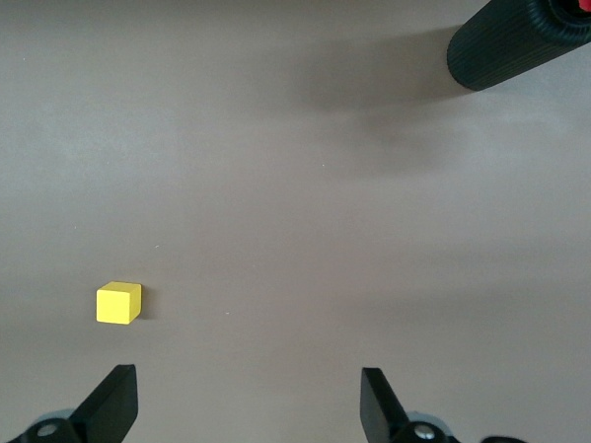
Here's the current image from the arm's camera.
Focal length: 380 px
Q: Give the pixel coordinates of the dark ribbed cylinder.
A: (x=512, y=44)
